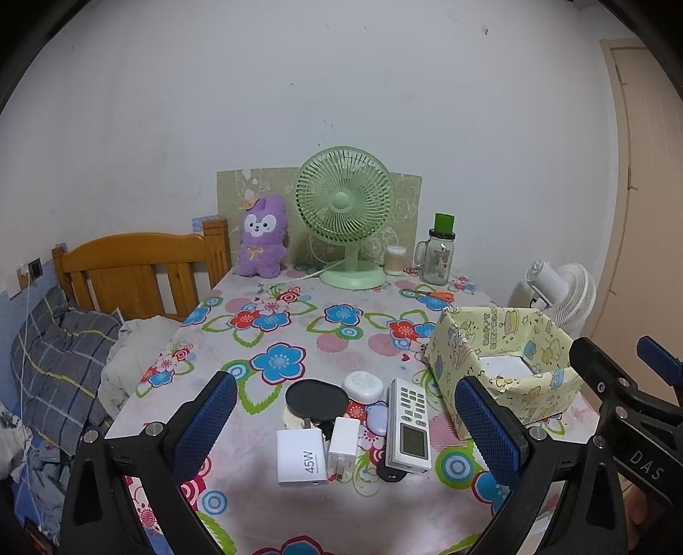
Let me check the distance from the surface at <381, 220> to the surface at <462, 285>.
32.2 cm.
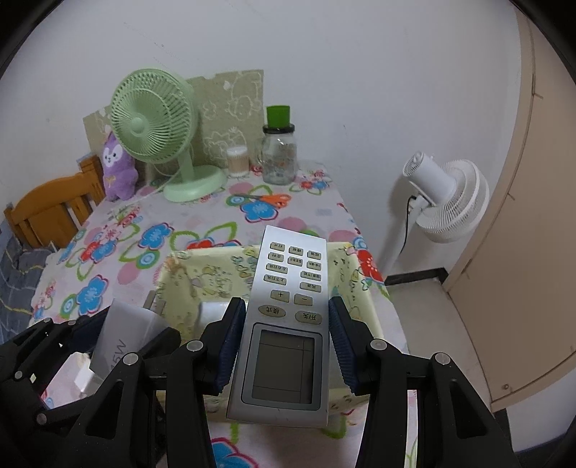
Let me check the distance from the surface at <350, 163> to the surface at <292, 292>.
61.8 cm.
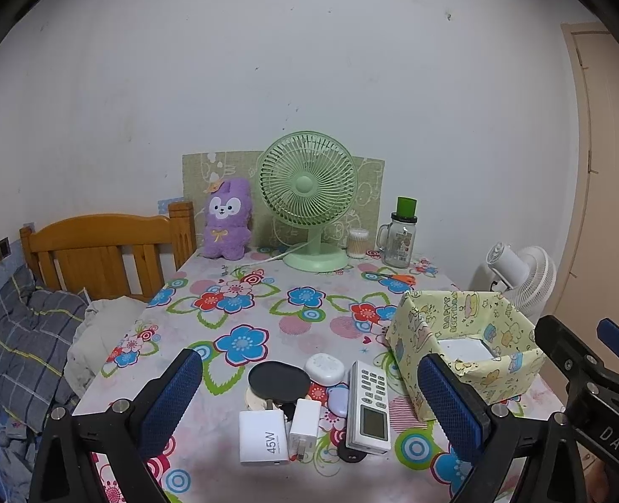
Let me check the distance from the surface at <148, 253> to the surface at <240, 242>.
34.1 cm.
